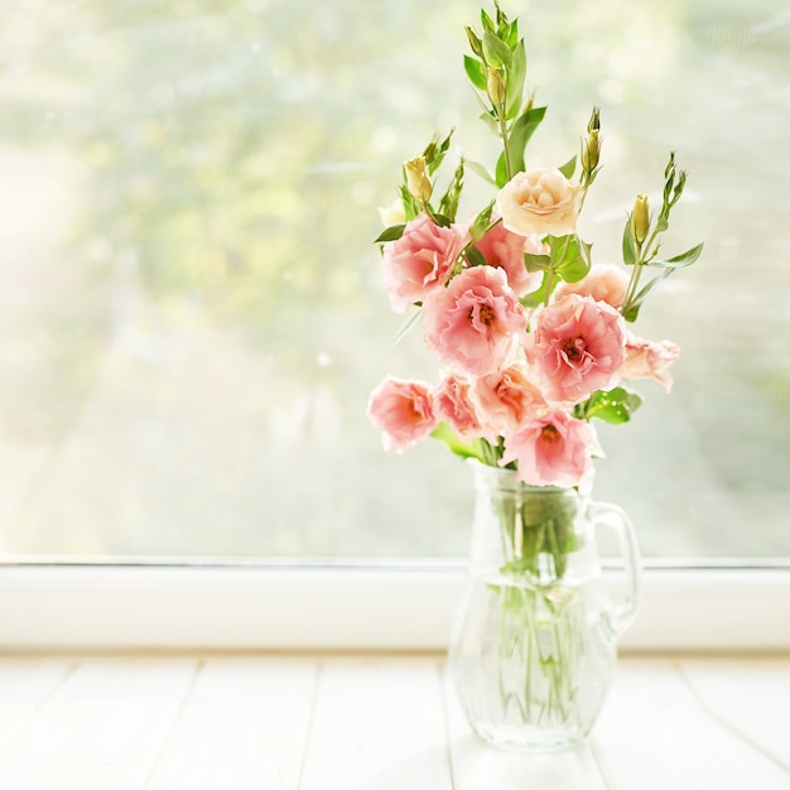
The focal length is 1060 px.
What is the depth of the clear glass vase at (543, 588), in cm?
94.2
